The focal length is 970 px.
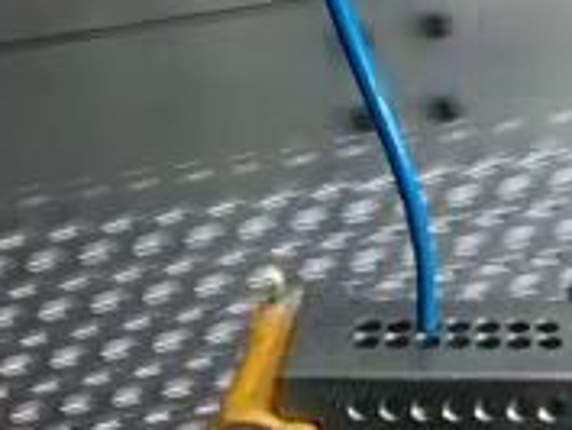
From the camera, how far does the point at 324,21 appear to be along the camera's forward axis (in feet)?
1.159

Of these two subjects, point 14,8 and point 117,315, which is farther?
point 117,315

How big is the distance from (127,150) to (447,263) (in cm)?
12.8

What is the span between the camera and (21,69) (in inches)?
14.61

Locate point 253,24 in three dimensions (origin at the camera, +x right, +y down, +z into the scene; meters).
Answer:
(-0.011, -0.069, 0.356)

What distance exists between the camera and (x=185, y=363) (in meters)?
0.397

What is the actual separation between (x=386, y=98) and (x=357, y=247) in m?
0.059

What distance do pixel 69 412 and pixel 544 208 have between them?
20.5 centimetres

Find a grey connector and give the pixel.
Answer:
(450, 366)

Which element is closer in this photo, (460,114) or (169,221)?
(460,114)

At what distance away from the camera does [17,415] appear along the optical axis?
0.411 m

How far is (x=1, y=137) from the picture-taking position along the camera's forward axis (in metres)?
0.379

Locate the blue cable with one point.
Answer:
(373, 95)

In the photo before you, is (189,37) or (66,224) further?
(66,224)

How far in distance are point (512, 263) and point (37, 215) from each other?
181mm

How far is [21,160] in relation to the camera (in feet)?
1.248

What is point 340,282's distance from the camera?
38.1cm

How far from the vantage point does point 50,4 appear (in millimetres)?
363

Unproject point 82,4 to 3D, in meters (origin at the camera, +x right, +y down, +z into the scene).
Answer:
(-0.071, -0.075, 0.361)
